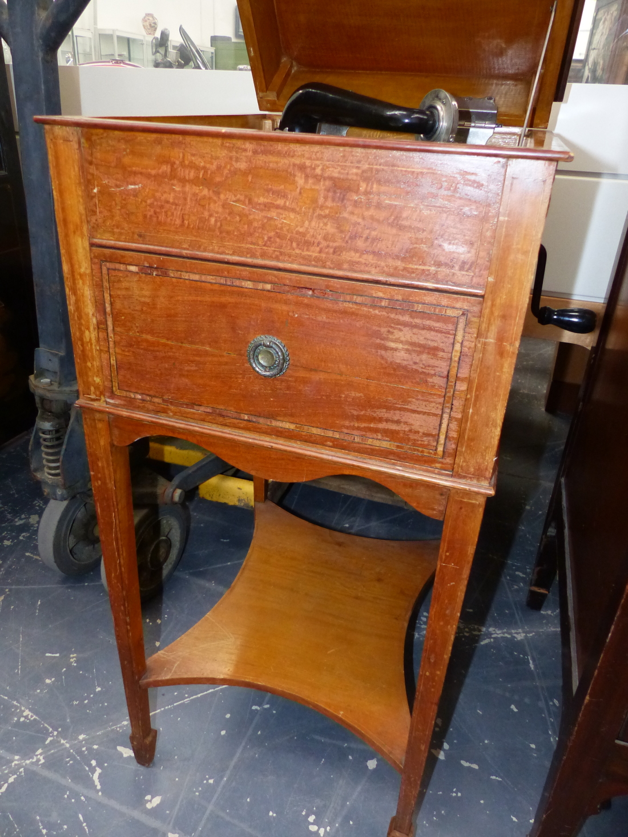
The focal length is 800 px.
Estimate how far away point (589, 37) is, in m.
1.471
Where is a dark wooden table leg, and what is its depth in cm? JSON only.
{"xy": [120, 573], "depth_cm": 94.1}
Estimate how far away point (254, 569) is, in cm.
129.6
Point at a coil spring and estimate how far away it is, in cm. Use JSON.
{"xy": [52, 447], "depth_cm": 125.7}
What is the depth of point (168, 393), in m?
0.807
